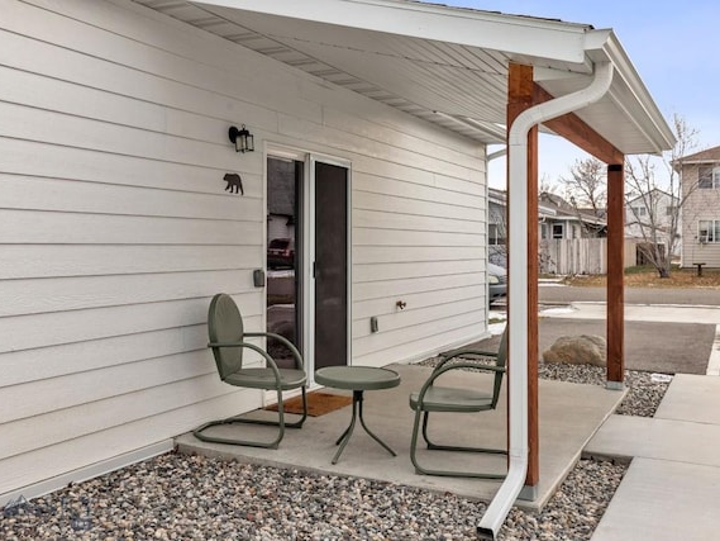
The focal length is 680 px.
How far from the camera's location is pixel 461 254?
9.02 metres

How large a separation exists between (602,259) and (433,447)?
2268cm

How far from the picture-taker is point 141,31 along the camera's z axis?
404 cm

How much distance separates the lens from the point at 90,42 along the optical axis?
372cm

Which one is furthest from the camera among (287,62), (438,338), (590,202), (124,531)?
(590,202)

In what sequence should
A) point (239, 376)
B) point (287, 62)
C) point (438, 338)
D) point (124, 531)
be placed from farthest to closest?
point (438, 338) → point (287, 62) → point (239, 376) → point (124, 531)

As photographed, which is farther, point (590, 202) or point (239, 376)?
point (590, 202)

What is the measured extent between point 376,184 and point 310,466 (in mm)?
3572

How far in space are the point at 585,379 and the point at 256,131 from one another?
4.07m

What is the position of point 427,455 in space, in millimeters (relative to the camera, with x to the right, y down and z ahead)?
(395, 1090, 4031)

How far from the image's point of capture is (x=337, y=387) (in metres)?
3.91

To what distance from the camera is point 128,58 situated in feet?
13.0

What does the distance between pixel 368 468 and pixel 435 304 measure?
14.9 ft

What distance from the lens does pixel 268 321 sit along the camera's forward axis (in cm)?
531

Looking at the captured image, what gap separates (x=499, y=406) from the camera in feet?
17.6

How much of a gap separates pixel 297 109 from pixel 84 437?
302cm

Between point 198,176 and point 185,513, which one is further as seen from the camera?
point 198,176

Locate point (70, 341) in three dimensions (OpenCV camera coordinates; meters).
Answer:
(-1.54, 0.38, 3.60)

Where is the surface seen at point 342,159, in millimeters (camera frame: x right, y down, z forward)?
(-160, -1002, 6135)

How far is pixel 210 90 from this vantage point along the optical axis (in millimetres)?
4592

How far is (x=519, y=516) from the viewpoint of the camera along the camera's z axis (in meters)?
3.29

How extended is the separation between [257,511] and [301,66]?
3503 mm
